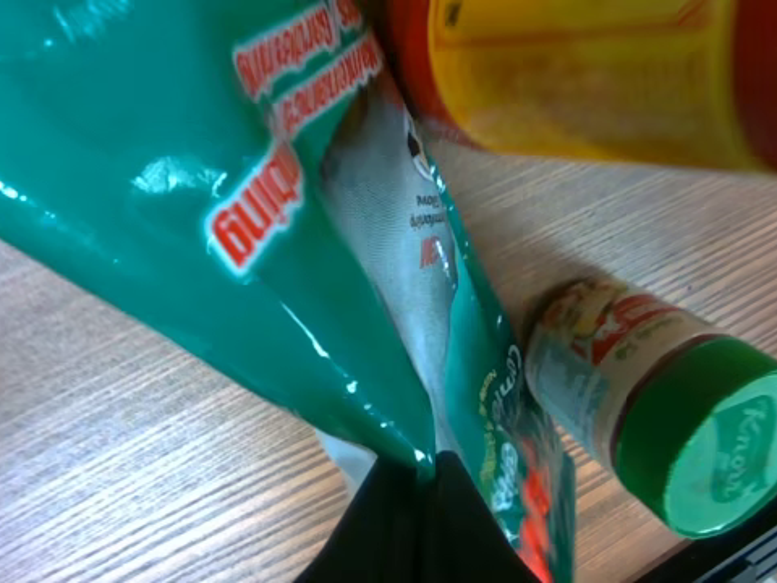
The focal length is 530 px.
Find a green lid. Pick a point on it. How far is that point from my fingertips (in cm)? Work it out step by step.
Where the fingertips would meet: pixel (415, 478), depth ≈ 9.5 cm
Green lid: pixel (722, 418), depth ≈ 15.6 cm
Ahead = object depth - fingertip depth = 15.6 - 9.5 = 6.1 cm
Right of the fingertips ≈ 9.1 cm
Down from the fingertips ≈ 0.4 cm
Distance = √(ahead² + right² + down²) = √(6.1² + 9.1² + 0.4²) = 11.0 cm
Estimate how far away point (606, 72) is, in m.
0.078
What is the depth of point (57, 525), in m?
0.182
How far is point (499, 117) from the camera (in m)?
0.112
